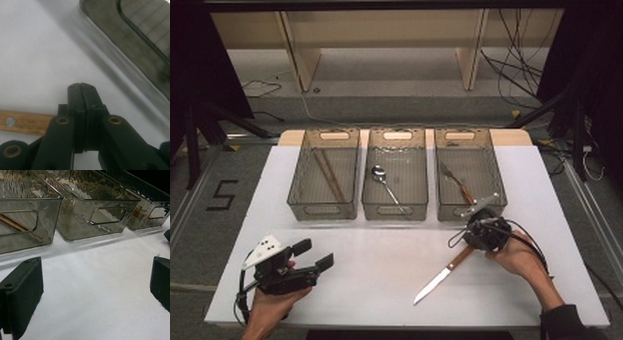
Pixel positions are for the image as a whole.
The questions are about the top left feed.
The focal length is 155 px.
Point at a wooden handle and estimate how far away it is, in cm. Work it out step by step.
Position in the image: (5, 121)
Edges: (4, 131), (7, 110)
Size in pixels = sqrt((7 - 4)^2 + (131 - 110)^2) = 21 px
True size ≈ 1.4 cm
Distance from the camera = focal length * true size / size in pixels = 155 * 1.4 / 21 = 10.3 cm
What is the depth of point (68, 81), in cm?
12.2
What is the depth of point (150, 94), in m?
0.123
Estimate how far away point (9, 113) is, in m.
0.105
